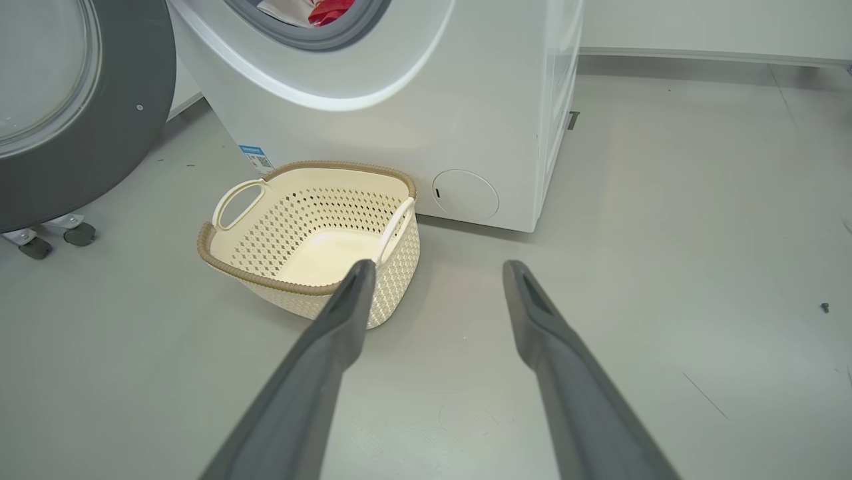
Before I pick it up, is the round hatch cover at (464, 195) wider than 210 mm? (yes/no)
no
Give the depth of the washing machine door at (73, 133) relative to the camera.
roughly 38.3 cm
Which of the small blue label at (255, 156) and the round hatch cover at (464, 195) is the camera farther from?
the small blue label
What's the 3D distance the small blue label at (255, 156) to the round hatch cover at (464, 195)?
roughly 43.4 cm
